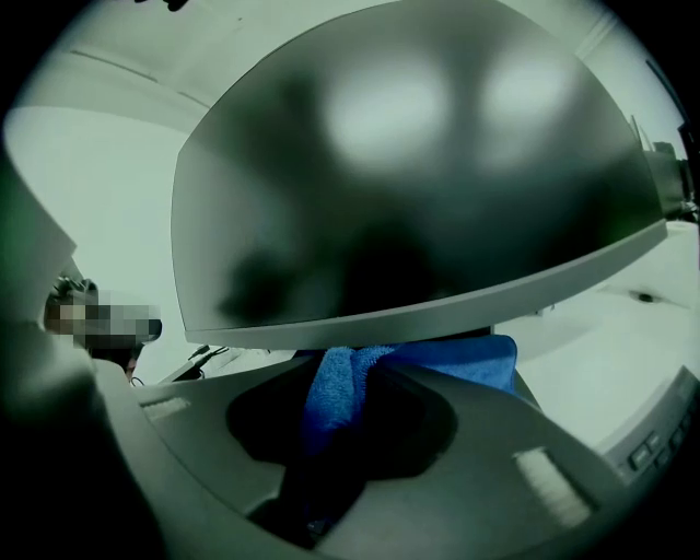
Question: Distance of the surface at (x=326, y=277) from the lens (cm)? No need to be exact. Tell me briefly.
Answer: Estimated at 10 centimetres.

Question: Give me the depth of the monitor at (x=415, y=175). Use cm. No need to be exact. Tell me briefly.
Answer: Estimated at 7 centimetres.

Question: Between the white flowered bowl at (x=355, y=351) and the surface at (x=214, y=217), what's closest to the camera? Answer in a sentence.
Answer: I can't tell, because I don't see any white flowered bowl.

